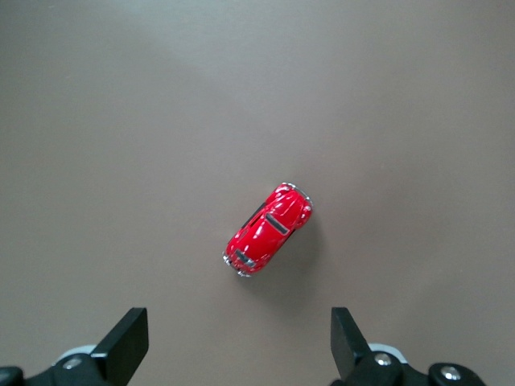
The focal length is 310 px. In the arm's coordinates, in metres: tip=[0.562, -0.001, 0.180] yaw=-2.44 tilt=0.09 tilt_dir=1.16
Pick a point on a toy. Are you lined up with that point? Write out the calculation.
Toy: pixel (268, 229)
Going straight down, the gripper lands at: (259, 245)
Offset right in the image ~ 0.008 m
Offset up in the image ~ 0.016 m
Image right, in the arm's axes = (cos(yaw), sin(yaw)) = (cos(-2.44), sin(-2.44)) = (-0.764, -0.645)
Image up, in the arm's axes = (-sin(yaw), cos(yaw)) = (0.645, -0.764)
Move = offset right * image right + offset up * image up = 0.008 * (-0.764, -0.645) + 0.016 * (0.645, -0.764) = (0.004, -0.017) m
Target = tip + move = (0.562, -0.001) + (0.004, -0.017) = (0.566, -0.018) m
Distance to move = sqrt(0.004**2 + (-0.017)**2) = 0.017 m
Lined up (within 0.02 m)? 0.017 < 0.02, so yes
